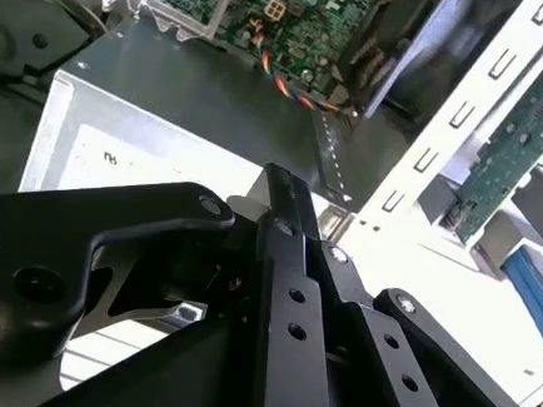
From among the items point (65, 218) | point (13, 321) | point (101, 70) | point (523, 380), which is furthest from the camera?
point (523, 380)

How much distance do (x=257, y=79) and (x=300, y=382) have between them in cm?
27.4

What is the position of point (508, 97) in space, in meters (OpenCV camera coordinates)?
(0.173, -0.077, 0.364)

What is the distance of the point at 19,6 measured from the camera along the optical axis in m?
0.33

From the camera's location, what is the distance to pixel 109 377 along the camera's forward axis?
0.218 feet

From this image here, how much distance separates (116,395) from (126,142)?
0.16 m

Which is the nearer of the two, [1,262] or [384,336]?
[1,262]

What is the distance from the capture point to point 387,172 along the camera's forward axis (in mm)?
207

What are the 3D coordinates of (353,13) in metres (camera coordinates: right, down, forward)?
(0.053, -0.123, 0.321)

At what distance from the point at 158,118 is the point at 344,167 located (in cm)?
11.0

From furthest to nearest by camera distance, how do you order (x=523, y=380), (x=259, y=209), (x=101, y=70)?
(x=523, y=380)
(x=101, y=70)
(x=259, y=209)

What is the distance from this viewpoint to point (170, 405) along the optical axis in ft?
0.22

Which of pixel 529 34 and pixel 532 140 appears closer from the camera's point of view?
pixel 529 34

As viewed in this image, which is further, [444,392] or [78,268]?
[444,392]

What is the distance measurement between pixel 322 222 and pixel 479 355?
1.184 feet

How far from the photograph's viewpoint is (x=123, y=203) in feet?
0.32

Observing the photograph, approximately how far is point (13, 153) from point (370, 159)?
222 mm

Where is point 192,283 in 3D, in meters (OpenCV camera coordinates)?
(-0.018, 0.018, 0.108)

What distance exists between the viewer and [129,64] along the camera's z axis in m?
0.24

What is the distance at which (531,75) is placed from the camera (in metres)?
0.35

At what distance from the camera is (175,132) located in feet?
0.69

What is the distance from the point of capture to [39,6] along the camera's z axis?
327mm

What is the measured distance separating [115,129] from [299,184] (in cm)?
9.8
